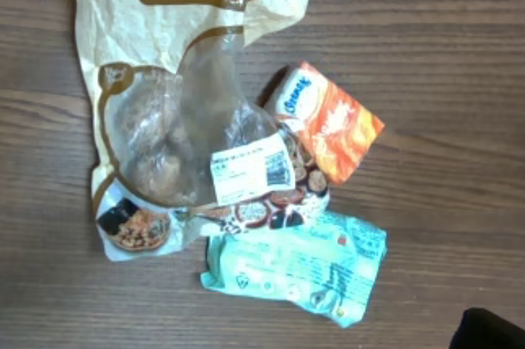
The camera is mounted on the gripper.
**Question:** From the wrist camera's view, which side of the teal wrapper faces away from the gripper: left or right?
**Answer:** right

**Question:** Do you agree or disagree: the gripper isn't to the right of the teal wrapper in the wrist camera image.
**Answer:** agree

